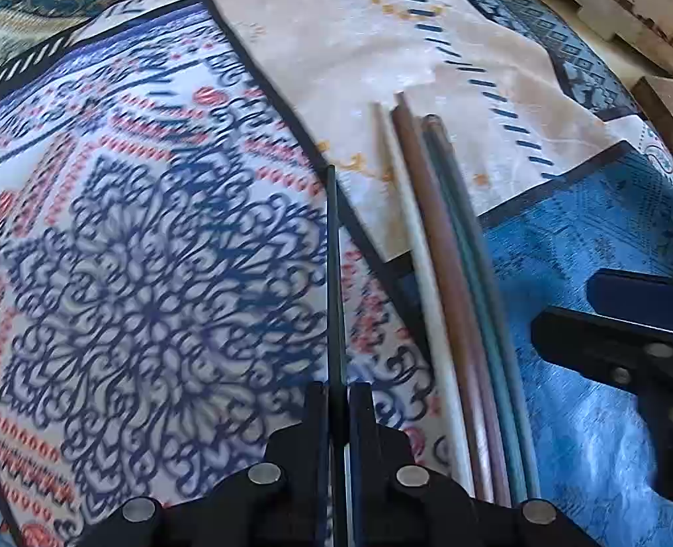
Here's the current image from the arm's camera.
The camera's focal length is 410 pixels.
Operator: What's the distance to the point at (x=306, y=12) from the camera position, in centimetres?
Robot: roughly 19.2 cm
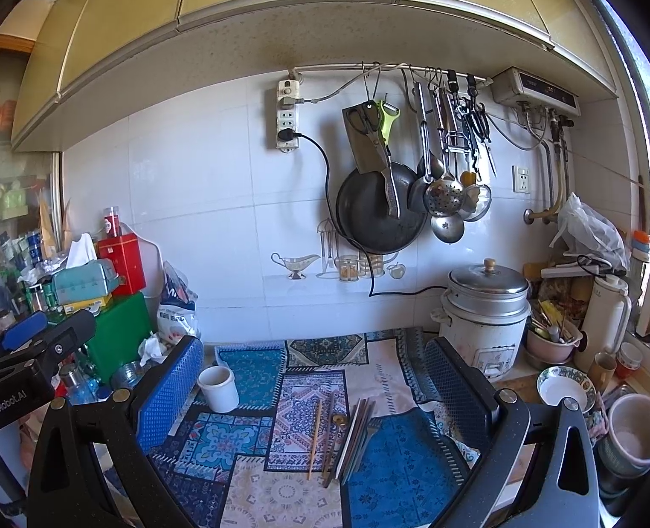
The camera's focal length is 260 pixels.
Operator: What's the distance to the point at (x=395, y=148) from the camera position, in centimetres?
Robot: roughly 64.1 cm
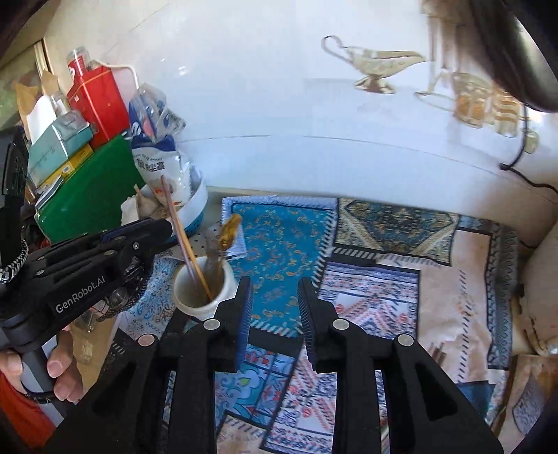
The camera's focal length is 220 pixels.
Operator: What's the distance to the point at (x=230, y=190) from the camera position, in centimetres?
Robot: roughly 47.0 cm
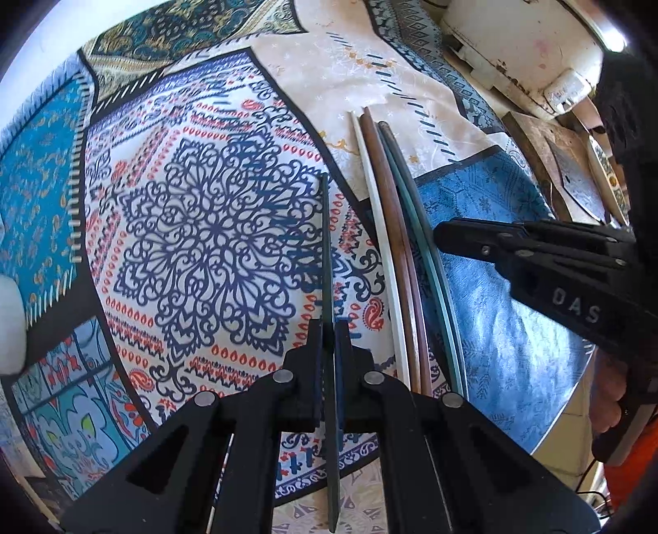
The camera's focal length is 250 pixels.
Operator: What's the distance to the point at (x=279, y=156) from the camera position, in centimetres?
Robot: roughly 14.3 cm
